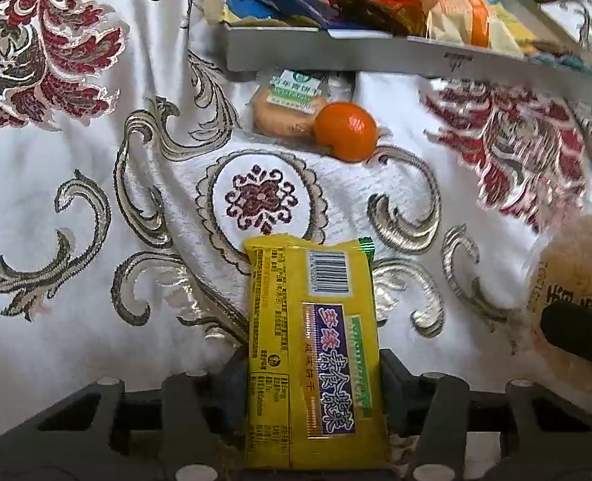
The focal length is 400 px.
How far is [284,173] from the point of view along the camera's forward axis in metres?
0.207

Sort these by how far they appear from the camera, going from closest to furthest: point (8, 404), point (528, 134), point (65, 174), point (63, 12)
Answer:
1. point (8, 404)
2. point (65, 174)
3. point (63, 12)
4. point (528, 134)

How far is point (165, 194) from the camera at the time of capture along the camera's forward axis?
184mm

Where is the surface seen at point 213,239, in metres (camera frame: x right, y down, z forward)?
(-0.037, -0.001, 0.177)

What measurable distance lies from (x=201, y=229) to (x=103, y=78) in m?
0.112

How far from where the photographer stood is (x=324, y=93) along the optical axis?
0.272 metres

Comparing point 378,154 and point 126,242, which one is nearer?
point 126,242

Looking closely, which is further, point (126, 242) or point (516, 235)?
point (516, 235)

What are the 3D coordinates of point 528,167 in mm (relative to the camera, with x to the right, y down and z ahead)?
(159, -53, 243)

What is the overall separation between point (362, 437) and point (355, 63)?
23.6 cm

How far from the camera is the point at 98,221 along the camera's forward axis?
16.7 centimetres

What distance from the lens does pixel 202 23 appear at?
280 mm

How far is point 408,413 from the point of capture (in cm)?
9.9

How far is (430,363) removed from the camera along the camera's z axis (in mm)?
173

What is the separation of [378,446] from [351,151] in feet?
0.492

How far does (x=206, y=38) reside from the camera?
27.7 centimetres

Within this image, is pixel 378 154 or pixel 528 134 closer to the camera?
pixel 378 154

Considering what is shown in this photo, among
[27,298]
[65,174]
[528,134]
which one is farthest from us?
[528,134]

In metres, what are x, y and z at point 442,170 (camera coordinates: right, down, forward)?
(0.085, -0.042, 0.223)

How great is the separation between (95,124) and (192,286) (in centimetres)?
10.5

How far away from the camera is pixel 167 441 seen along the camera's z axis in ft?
0.221

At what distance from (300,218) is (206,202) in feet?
0.149

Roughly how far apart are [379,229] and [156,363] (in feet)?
0.390
